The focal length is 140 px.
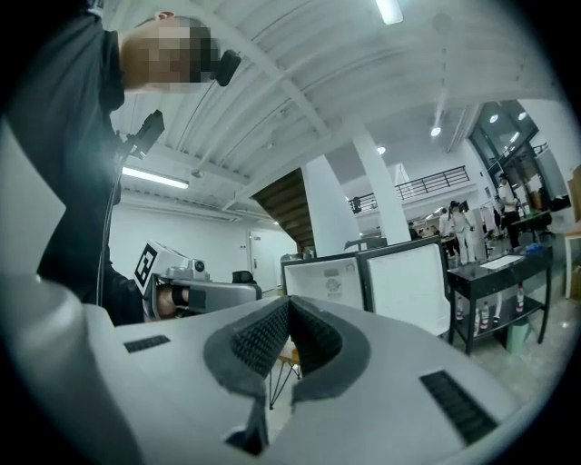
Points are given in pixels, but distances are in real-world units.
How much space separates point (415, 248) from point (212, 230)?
3.971 m

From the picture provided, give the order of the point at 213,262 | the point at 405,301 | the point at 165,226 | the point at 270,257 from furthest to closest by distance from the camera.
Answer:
1. the point at 270,257
2. the point at 213,262
3. the point at 165,226
4. the point at 405,301

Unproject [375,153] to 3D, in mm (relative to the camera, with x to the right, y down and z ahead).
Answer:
(935, -842, 1228)

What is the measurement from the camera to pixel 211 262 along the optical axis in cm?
322.5

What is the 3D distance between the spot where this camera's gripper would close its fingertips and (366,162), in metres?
1.669

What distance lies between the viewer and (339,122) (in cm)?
150.9

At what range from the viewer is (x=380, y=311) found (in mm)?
442

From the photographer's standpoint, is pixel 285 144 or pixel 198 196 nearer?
pixel 285 144

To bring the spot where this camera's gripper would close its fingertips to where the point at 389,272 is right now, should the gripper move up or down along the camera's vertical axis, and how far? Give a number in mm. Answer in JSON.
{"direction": "down", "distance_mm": 109}

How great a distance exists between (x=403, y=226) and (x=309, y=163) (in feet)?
5.596

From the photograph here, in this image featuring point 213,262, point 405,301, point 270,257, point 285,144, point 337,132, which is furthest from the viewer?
point 270,257

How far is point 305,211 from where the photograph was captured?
10.113ft

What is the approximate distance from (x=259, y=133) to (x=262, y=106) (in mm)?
399

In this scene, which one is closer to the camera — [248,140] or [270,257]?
[248,140]

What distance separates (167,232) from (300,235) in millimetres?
3355

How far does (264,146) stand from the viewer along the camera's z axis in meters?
1.918

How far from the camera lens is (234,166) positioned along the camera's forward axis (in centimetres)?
225.0

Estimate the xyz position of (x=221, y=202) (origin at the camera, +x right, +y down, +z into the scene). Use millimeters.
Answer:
(-1708, -746, 3218)

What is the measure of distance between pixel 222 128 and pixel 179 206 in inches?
80.02

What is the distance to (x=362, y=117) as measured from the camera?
1.304m

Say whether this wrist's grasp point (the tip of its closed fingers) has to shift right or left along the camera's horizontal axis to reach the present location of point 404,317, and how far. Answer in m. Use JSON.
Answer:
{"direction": "right", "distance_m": 0.479}

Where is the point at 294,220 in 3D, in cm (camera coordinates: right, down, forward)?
(14.3, -29.1, 347.3)

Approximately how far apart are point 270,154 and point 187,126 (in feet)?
4.285

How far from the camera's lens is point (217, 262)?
3.352 m

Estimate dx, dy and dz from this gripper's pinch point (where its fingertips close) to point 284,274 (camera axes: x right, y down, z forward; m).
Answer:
(-0.018, 0.191, 0.652)

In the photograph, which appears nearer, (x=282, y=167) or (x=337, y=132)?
(x=337, y=132)

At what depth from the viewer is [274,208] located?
131.15 inches
